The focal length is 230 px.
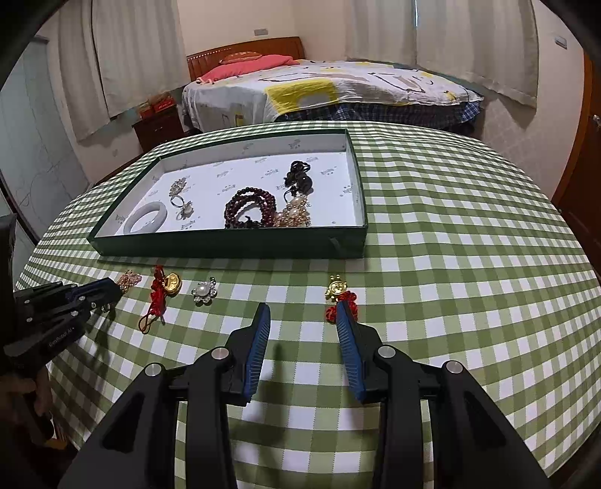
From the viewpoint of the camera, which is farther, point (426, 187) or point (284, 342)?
point (426, 187)

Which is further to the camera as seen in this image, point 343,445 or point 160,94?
point 160,94

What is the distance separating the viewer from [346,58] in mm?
1632

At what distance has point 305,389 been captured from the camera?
0.121 meters

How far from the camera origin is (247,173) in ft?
0.969

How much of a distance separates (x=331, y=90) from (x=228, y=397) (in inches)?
28.33

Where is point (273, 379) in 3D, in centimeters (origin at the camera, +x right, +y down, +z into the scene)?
(-1.9, 7.9, 12.7)

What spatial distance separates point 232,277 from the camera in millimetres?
183

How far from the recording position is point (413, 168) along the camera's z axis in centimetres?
27.6

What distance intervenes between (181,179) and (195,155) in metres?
0.049

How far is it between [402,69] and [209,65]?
6.135ft

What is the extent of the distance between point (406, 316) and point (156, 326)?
0.640 ft

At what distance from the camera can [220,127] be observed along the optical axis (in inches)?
36.74

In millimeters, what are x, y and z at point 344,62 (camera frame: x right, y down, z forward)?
(357, -1666, 1494)

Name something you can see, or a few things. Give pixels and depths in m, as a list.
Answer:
- bed (330, 90): 0.550 m

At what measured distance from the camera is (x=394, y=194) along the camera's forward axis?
0.783 feet

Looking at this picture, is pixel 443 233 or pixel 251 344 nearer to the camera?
pixel 251 344

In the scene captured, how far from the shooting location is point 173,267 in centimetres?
19.7
